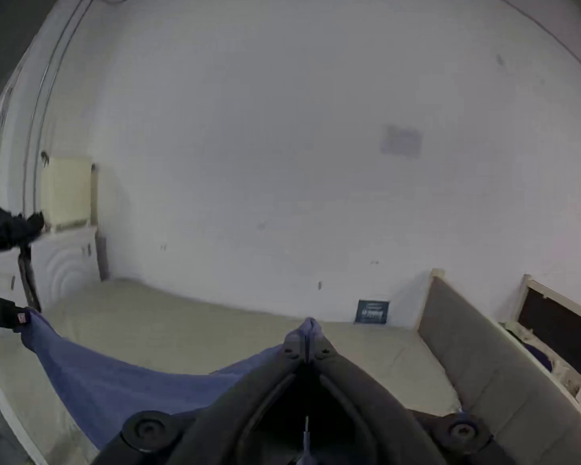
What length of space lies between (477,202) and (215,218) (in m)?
1.48

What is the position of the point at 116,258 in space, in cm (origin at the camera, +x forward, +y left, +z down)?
(141.4, 133.7, 18.3)

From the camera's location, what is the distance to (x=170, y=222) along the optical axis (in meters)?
1.28

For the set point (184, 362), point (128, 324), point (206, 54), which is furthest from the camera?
point (206, 54)

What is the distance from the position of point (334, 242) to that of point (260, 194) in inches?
17.79

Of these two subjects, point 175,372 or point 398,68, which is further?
point 398,68

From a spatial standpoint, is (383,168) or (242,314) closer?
(383,168)

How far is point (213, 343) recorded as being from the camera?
923 mm

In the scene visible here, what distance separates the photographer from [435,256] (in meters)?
1.05

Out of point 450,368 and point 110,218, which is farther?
point 110,218

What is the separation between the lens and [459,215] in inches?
39.41

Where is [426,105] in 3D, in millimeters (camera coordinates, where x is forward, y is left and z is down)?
(948, -711, -696)

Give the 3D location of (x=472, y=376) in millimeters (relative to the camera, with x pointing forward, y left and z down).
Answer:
(481, -591, 477)

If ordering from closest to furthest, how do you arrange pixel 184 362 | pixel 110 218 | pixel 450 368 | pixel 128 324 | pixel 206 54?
1. pixel 450 368
2. pixel 184 362
3. pixel 128 324
4. pixel 206 54
5. pixel 110 218

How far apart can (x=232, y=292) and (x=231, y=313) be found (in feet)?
0.40

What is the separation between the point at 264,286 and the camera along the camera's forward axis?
48.56 inches

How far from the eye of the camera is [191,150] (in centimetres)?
119.9

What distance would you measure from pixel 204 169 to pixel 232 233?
394mm

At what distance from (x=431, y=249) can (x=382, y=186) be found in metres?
0.44

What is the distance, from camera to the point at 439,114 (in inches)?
37.04

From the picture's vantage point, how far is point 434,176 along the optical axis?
1.00 m

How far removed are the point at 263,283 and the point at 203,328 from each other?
0.41 meters

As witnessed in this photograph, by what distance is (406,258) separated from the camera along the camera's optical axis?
1.08 metres
